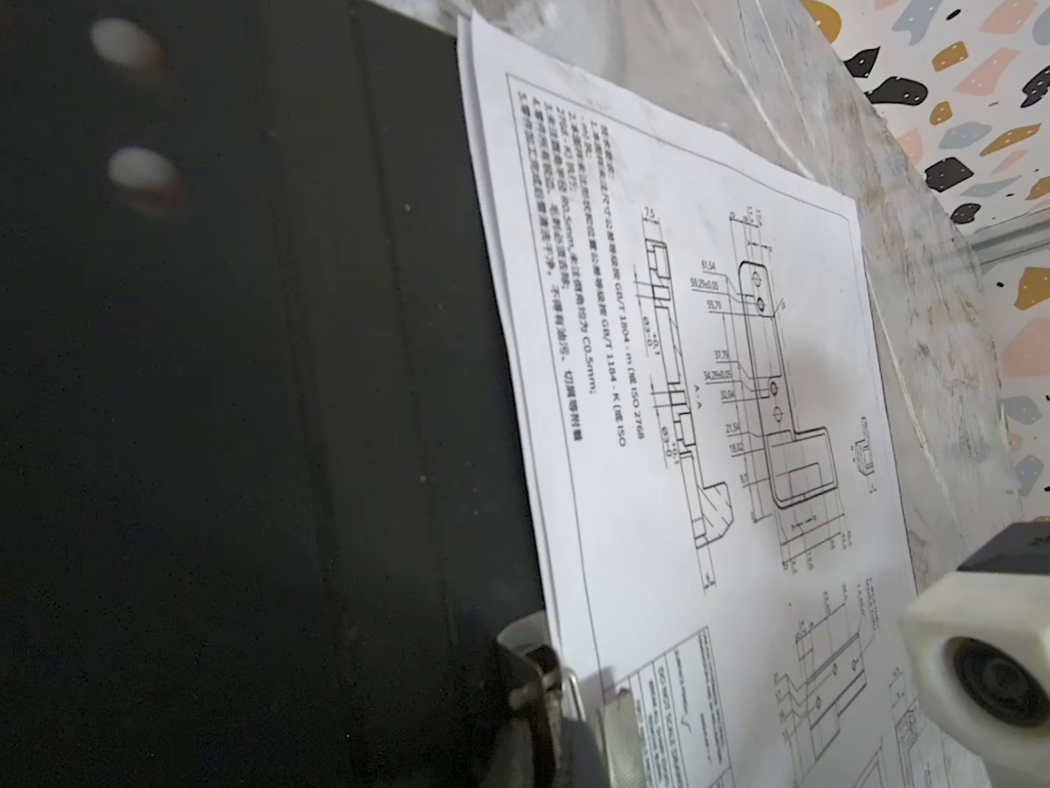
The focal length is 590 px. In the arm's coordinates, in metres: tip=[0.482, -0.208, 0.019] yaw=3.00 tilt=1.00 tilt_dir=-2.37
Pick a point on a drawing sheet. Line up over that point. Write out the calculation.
Drawing sheet: pixel (676, 262)
Spot straight below the gripper: (524, 760)
Gap right in the picture ≈ 0.053 m
Gap up in the picture ≈ 0.104 m
Picture right, in the arm's axes = (cos(yaw), sin(yaw)) = (cos(3.00), sin(3.00)) = (-0.990, 0.141)
Picture up, in the arm's axes = (-sin(yaw), cos(yaw)) = (-0.141, -0.990)
Move = gap right · picture right + gap up · picture up = 0.053 · (-0.990, 0.141) + 0.104 · (-0.141, -0.990) = (-0.067, -0.095) m
New position = tip + move = (0.482, -0.208) + (-0.067, -0.095) = (0.415, -0.303) m
Length of the move = √((-0.067)² + (-0.095)²) = 0.116 m
Lined up to begin with (within 0.02 m)? 0.116 ≥ 0.02, so no
